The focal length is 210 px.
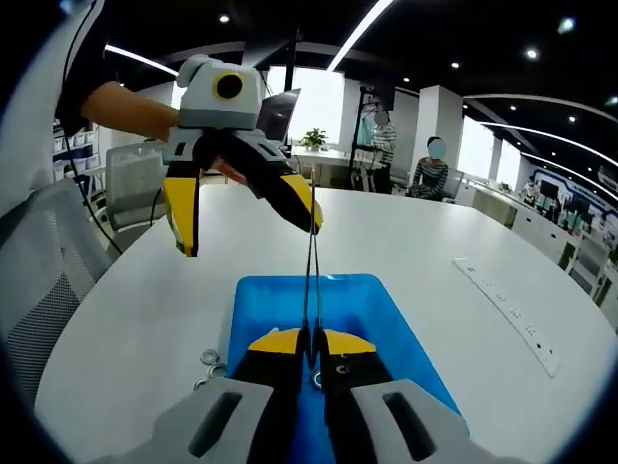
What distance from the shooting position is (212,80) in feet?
0.426

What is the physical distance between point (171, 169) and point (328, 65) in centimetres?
456.2

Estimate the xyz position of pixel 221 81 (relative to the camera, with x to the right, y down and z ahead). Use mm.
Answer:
(-75, -127, 134)

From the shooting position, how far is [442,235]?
43.3cm

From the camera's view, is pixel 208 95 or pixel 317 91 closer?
pixel 208 95

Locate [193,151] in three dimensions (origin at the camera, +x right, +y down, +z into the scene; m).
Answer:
(-0.088, -0.062, 0.135)

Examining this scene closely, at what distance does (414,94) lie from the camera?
11.704 ft

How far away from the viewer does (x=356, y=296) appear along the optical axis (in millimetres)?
187

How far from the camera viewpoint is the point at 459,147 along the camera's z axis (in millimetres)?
3220

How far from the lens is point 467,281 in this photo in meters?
0.267

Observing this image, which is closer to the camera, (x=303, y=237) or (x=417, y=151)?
(x=303, y=237)

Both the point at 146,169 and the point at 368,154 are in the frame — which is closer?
the point at 146,169

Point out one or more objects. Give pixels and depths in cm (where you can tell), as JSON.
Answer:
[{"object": "container", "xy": [371, 311], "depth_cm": 17.5}, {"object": "tweezers", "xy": [312, 262]}]

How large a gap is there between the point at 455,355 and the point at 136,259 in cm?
42.8

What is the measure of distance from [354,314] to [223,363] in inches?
5.09

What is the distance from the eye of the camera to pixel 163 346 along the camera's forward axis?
0.442 feet

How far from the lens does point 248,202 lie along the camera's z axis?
0.503 meters

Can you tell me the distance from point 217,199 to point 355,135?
5.127ft
